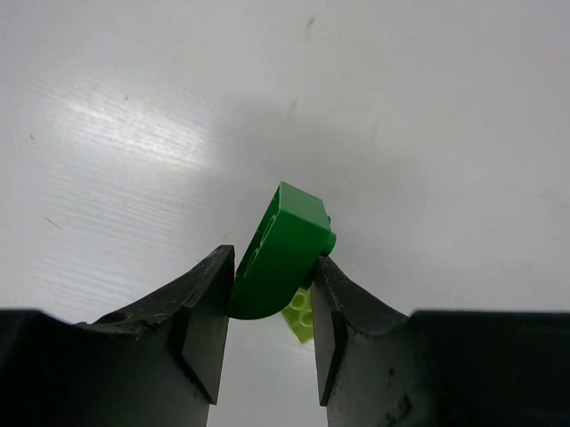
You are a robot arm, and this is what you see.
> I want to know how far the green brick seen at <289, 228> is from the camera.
~11.9 centimeters
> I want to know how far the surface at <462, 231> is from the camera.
~29.6 centimeters
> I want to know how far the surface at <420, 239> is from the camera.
~29.0 centimeters
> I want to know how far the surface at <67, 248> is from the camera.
~24.4 centimeters
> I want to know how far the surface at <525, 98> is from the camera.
~28.5 centimeters
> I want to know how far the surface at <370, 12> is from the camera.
~25.2 centimeters
